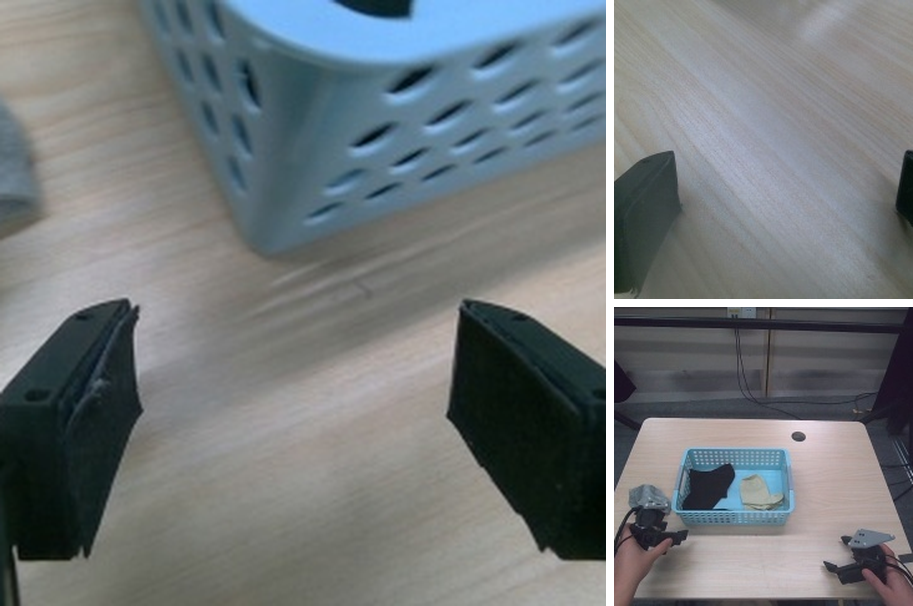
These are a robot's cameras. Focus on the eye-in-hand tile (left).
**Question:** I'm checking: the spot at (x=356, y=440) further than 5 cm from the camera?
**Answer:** yep

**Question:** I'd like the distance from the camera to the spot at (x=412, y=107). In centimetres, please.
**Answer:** 8.9 cm

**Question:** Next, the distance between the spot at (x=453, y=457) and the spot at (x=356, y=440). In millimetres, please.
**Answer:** 25 mm

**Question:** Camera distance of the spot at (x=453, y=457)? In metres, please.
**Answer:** 0.138 m

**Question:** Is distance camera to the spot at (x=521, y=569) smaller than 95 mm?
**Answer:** nope

